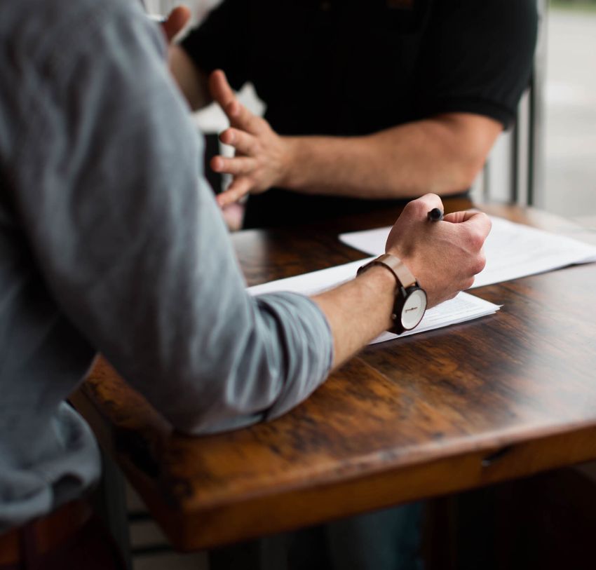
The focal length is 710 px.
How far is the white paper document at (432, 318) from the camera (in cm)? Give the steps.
Endpoints: (248, 288), (500, 307)
Actual size: about 37.0 cm
Size in pixels = sqrt((500 - 248)^2 + (307 - 288)^2) = 253 px
Depth = focal length * actual size / size in pixels = 710 * 37.0 / 253 = 103.8 cm
